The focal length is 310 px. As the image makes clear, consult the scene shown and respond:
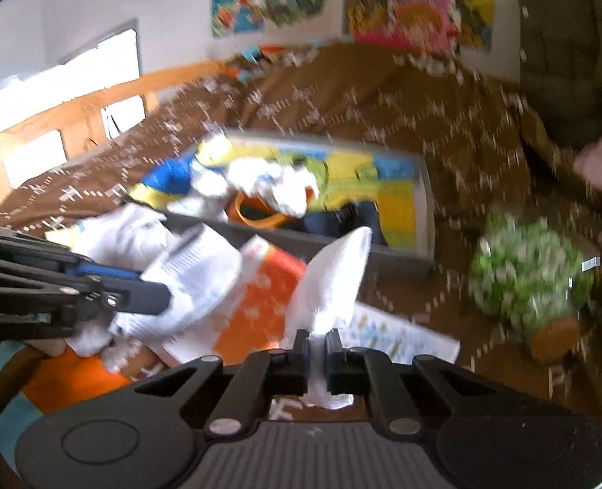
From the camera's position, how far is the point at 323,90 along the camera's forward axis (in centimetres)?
56.9

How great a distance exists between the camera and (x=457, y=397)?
0.057m

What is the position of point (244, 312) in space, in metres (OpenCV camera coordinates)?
(-0.041, 0.048, 0.212)

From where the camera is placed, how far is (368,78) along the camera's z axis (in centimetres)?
56.0

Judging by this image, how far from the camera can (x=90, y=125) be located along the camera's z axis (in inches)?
20.76

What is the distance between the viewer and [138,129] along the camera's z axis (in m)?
0.550

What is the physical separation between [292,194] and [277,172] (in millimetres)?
32

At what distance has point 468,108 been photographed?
0.480 m

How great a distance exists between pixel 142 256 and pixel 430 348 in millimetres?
254

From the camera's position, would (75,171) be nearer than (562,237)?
No

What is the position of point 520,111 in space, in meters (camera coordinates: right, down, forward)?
(0.466, -0.298, 0.492)

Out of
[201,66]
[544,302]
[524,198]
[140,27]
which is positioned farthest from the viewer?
[140,27]

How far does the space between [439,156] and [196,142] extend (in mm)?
414

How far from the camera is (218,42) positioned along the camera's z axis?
107.7 centimetres

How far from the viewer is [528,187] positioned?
34.9 centimetres

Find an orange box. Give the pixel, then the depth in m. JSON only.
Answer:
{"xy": [262, 302], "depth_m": 0.222}

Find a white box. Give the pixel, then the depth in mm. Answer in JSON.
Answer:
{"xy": [399, 336], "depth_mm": 206}

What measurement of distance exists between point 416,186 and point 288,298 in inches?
11.43

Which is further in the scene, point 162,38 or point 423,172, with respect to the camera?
point 162,38
